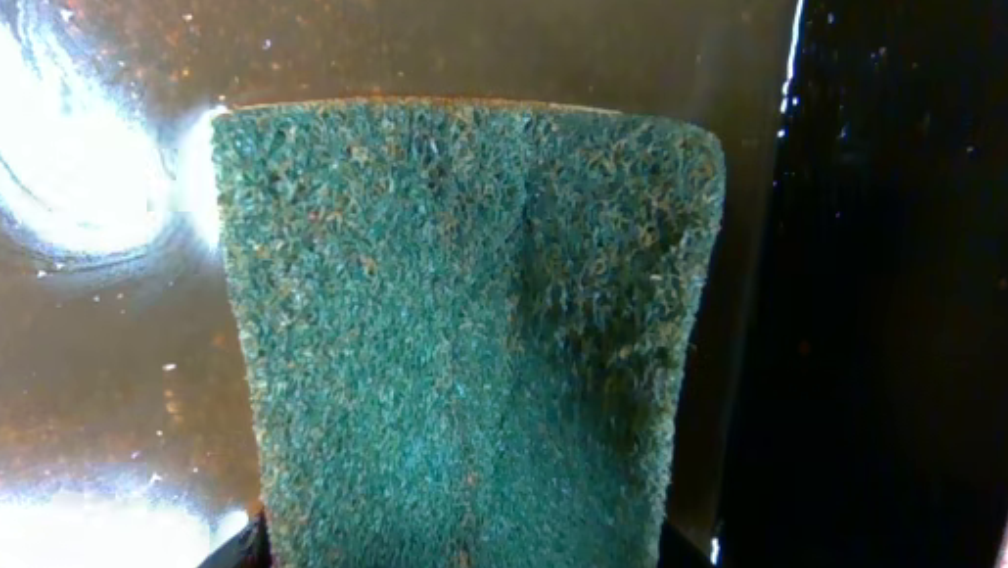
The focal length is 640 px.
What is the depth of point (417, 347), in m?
0.066
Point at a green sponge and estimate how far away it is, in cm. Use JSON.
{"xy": [460, 355], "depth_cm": 6.6}
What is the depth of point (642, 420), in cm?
6.7
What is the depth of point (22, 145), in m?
0.082
